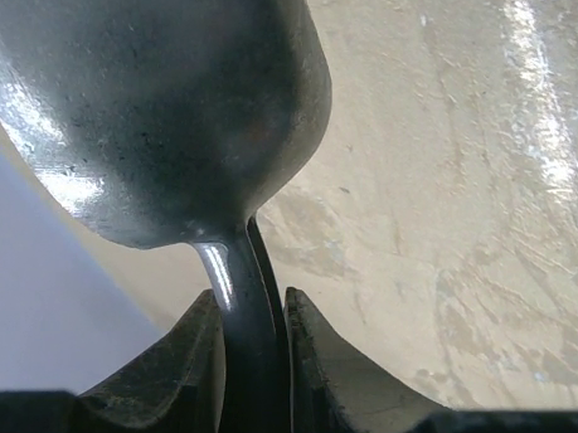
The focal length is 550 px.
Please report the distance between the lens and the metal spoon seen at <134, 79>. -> 9 cm
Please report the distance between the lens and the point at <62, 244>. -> 72 cm
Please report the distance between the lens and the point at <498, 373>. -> 32 cm
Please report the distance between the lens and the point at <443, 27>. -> 18 cm
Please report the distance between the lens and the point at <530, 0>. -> 16 cm
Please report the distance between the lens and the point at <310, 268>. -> 36 cm
